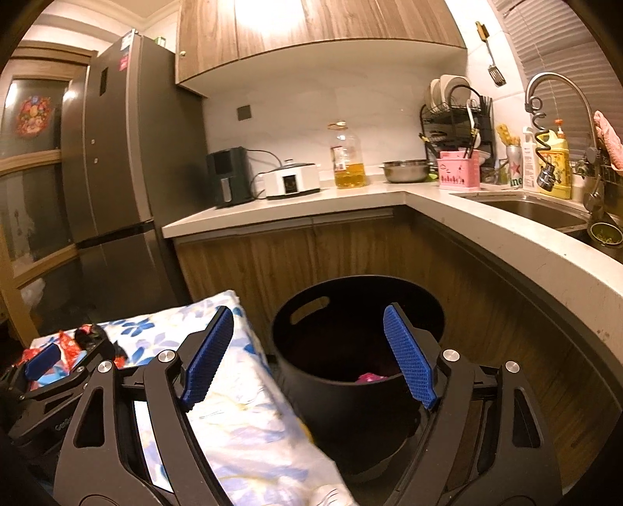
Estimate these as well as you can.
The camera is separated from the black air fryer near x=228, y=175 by 111.8 cm.
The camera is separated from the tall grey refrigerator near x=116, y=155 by 66.9 cm.
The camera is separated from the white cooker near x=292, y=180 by 102.1 cm.
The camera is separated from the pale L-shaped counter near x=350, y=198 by 78.9 cm.
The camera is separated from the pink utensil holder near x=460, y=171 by 62.9 cm.
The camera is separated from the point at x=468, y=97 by 75.8 cm.
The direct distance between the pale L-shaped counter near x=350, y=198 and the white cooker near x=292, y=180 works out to 34.2 cm.
